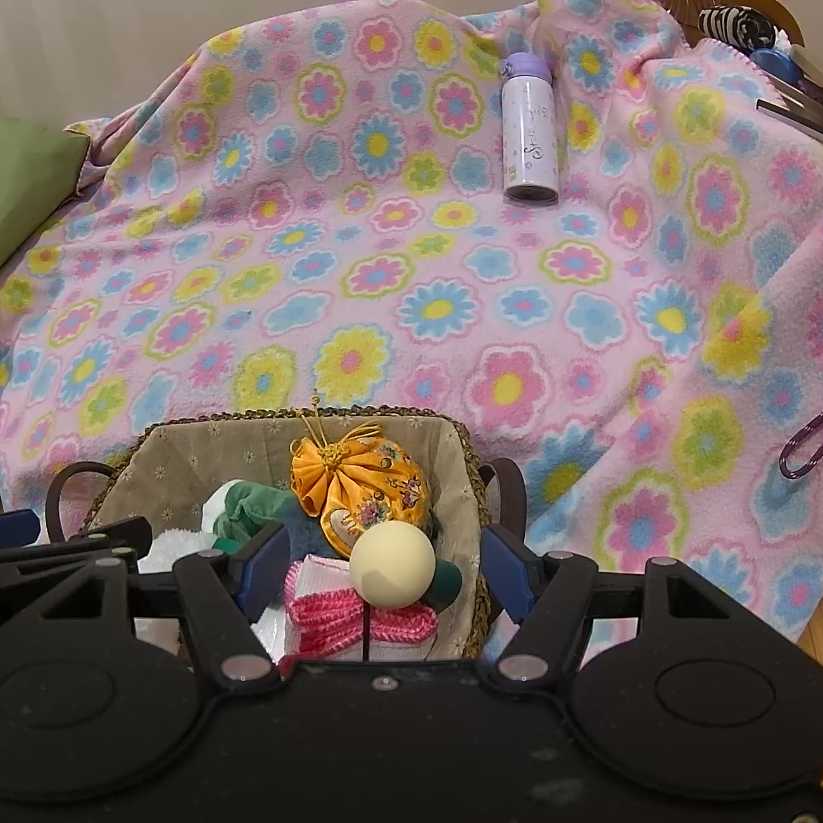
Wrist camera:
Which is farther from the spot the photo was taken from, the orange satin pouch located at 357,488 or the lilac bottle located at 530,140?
The lilac bottle
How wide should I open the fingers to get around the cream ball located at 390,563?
3.6 cm
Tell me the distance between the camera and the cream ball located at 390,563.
18.6 cm
